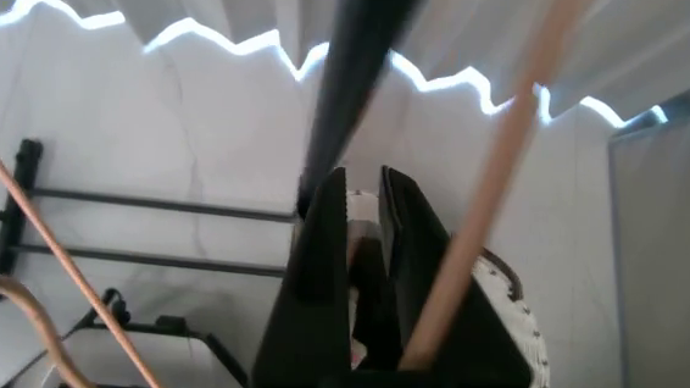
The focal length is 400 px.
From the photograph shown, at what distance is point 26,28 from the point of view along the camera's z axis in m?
1.040

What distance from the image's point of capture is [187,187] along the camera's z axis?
1.034m

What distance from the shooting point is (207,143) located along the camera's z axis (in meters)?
1.060

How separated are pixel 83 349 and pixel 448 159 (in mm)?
977

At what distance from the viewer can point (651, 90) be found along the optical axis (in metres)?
1.085

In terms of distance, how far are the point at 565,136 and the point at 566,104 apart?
3.70 inches

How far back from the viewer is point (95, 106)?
3.394 ft

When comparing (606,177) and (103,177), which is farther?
(606,177)

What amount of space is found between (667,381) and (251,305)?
3.469 ft

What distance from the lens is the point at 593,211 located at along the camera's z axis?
3.849 feet

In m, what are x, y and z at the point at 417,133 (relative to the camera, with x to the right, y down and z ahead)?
(0.211, -0.176, 1.152)

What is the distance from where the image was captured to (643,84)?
107.0 centimetres

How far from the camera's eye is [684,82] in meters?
1.028

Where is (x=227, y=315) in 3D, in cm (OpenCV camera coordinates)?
(-30.1, 31.1, 100.1)

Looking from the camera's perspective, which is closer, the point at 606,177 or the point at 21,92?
the point at 21,92

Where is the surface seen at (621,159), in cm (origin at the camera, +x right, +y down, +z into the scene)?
(83.5, -10.5, 120.4)

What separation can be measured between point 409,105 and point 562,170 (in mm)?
495

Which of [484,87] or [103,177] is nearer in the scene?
[103,177]

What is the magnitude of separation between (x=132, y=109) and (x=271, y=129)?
38.0 centimetres

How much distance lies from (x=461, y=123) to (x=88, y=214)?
1.055m

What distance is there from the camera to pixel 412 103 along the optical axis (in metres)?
1.163
